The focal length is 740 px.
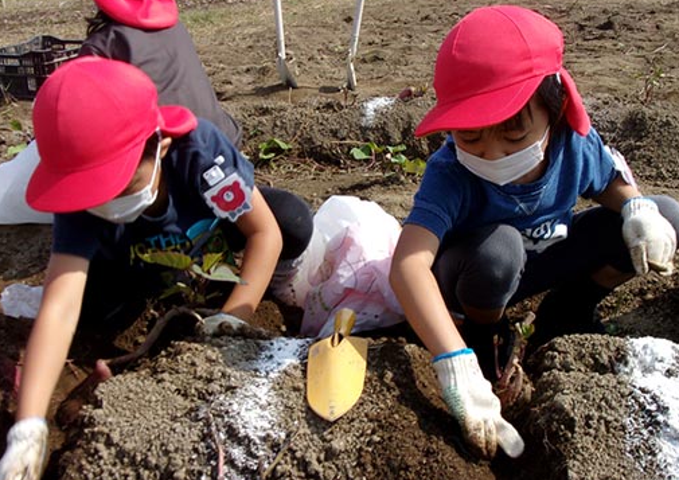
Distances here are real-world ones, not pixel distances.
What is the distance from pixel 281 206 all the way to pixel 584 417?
1.07m

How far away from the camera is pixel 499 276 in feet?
5.59

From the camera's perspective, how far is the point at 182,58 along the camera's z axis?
2742 mm

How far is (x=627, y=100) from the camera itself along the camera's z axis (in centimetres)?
405

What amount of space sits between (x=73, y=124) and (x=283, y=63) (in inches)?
155

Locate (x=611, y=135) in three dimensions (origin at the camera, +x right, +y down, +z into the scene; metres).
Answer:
(1.30, -0.50, 3.52)

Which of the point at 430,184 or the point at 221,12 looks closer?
the point at 430,184

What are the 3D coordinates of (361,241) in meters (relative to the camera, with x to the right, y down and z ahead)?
(0.06, 0.00, 2.13)

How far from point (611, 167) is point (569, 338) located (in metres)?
0.54

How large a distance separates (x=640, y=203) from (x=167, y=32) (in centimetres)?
182

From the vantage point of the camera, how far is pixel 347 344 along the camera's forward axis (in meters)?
1.51

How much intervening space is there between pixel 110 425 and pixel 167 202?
0.63 m

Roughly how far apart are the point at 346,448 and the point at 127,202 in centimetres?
73

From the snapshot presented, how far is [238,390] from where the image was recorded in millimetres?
1447

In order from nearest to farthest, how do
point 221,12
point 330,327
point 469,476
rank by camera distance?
point 469,476
point 330,327
point 221,12

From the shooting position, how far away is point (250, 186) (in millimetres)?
1850

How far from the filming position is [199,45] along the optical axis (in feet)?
28.1

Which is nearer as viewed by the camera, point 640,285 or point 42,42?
point 640,285

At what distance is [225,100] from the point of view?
5.17 m

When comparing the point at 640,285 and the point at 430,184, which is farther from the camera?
the point at 640,285

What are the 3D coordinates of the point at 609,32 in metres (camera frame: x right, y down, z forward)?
(2.66, -2.04, 7.24)

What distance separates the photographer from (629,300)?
2.30 metres

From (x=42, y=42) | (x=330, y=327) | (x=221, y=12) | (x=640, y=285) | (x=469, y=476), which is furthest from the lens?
(x=221, y=12)
